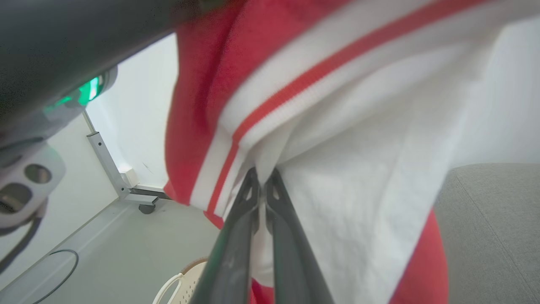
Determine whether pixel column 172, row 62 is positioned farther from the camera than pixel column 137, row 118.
no
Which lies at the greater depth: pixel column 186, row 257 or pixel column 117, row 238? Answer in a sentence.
Of the pair pixel column 186, row 257 and pixel column 117, row 238, the one farther out is pixel column 117, row 238.
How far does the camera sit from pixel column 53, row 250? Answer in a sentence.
Relative to the camera, pixel column 53, row 250 sits at a depth of 677 mm.
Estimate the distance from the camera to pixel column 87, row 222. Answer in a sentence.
The image puts pixel column 87, row 222 at a depth of 760 mm.
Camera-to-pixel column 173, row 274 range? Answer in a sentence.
Pixel column 173, row 274 is at a depth of 624 mm.
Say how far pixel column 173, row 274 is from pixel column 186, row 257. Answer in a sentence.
The Euclidean distance from pixel column 173, row 274 to pixel column 186, row 257 measures 62 mm.
